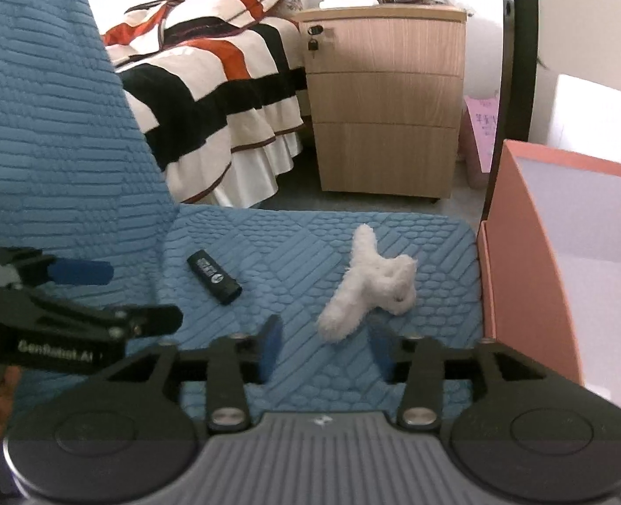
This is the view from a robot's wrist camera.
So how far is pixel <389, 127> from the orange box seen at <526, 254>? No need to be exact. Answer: About 0.73 m
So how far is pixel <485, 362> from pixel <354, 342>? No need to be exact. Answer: About 0.18 m
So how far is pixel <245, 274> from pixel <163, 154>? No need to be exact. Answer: About 0.26 m
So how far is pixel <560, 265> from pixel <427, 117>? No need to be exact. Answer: About 0.62 m
